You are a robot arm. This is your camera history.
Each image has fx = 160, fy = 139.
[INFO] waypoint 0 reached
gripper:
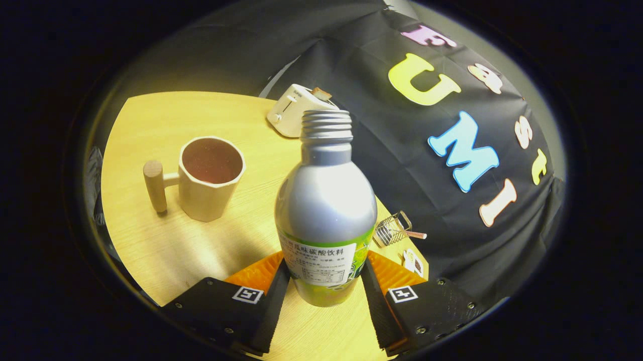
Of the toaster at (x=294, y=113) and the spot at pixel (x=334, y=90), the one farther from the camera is the spot at pixel (x=334, y=90).
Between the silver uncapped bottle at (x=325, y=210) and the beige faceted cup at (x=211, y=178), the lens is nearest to the silver uncapped bottle.
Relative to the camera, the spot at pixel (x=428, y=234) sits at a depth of 0.653 m.
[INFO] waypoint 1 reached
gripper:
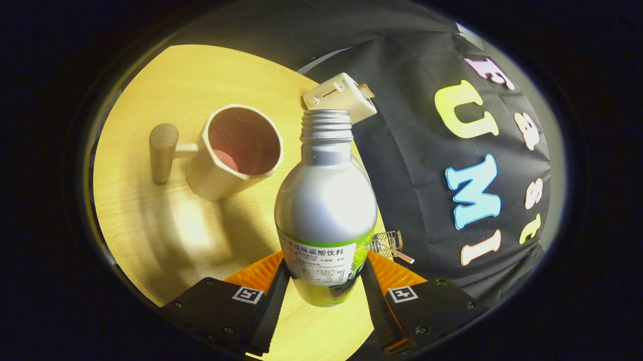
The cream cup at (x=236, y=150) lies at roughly 0.204 m from the camera.
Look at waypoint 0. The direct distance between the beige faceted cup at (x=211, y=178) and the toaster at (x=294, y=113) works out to 0.344 m.
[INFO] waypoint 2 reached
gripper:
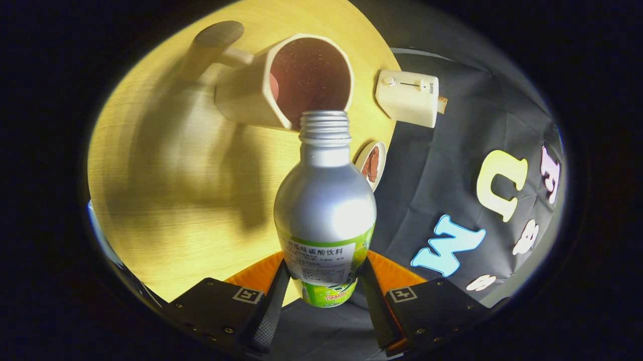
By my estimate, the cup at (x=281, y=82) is 0.153 m from the camera.
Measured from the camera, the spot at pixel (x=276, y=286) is 0.085 m away.
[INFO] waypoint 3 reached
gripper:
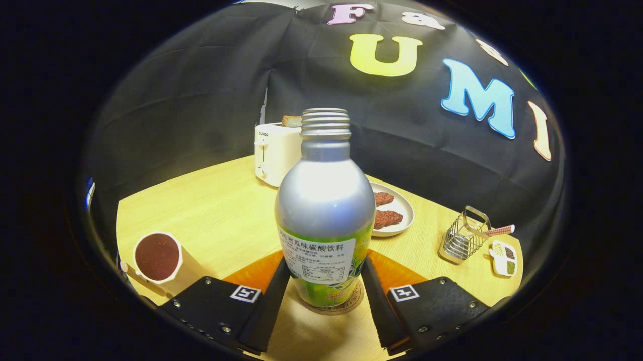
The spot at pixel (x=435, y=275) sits 0.192 m from the camera.
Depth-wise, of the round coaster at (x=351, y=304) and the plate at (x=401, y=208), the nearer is the round coaster.
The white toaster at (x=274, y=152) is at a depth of 0.383 m.
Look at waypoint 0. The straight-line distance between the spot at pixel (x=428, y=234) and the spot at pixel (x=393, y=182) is 0.346 m.
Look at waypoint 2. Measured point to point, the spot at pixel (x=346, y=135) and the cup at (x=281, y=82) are 0.146 m apart.
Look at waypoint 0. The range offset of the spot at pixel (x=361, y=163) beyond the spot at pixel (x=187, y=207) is 0.579 m.
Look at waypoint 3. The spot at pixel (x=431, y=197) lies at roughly 0.511 m from the camera.
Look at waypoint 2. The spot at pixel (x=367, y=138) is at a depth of 0.423 m.
